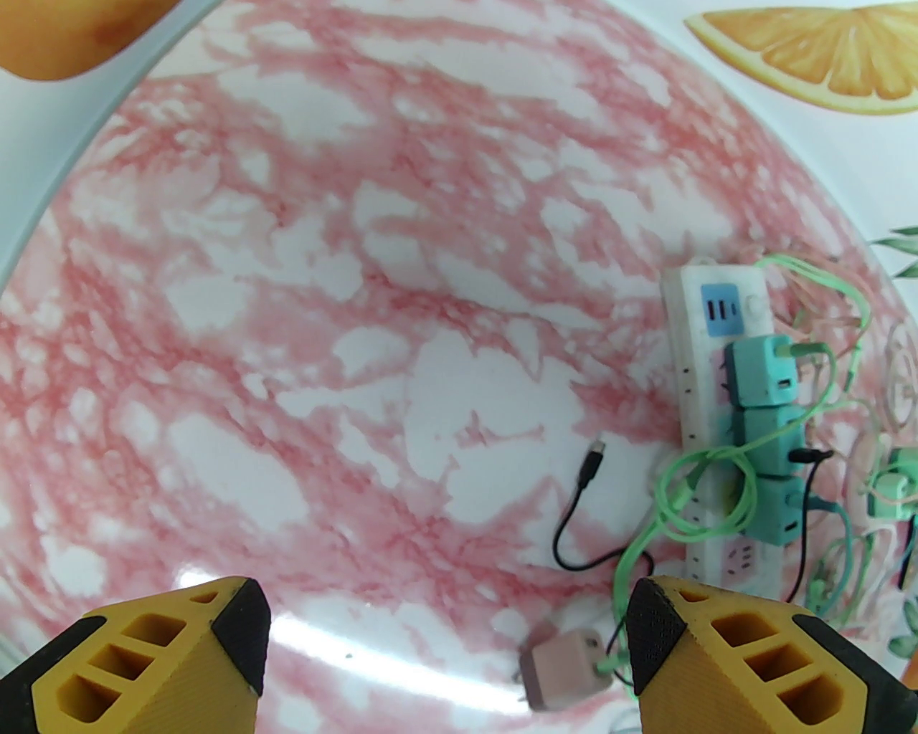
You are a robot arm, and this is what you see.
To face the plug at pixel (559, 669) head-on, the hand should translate 70 mm to the right and 162 mm down.
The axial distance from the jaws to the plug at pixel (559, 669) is 57 mm.
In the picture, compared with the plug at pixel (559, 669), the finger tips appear higher.
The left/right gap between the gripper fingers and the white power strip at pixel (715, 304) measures 186 mm to the right.
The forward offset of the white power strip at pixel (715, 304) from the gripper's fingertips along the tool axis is 192 mm.
